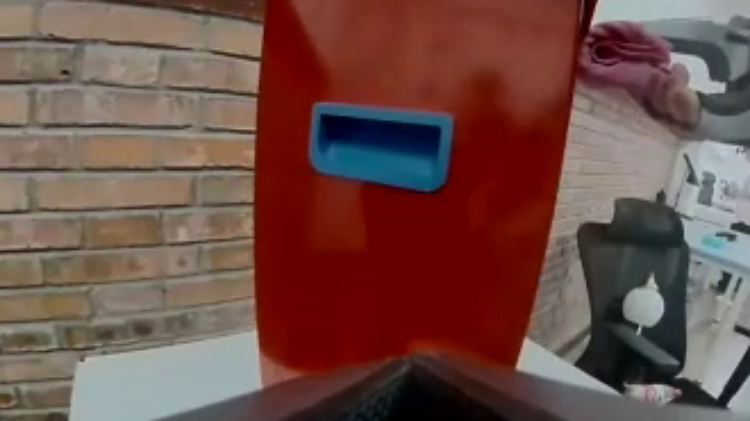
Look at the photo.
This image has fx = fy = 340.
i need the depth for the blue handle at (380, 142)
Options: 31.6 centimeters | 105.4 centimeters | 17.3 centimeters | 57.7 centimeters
17.3 centimeters
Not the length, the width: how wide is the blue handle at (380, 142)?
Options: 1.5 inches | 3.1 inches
1.5 inches
